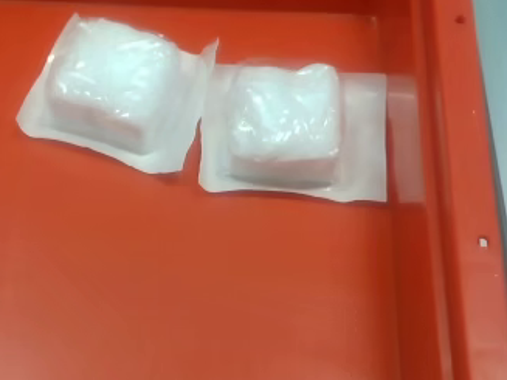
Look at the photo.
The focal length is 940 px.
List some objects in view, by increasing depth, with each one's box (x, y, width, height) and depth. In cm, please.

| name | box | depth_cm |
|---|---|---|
| white packaged gauze pad | [200, 64, 186, 138] | 41.0 |
| white packaged gauze pad | [17, 16, 200, 158] | 41.4 |

